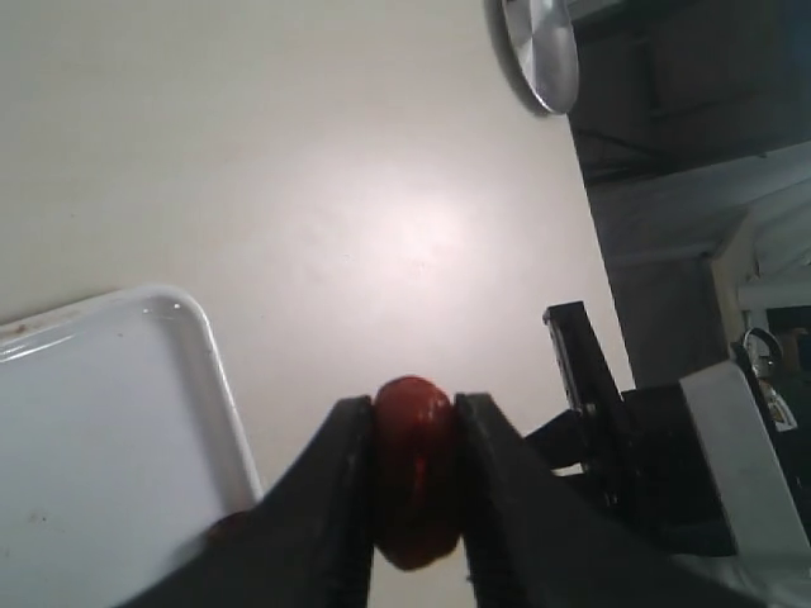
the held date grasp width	14 millimeters.
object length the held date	32 millimeters.
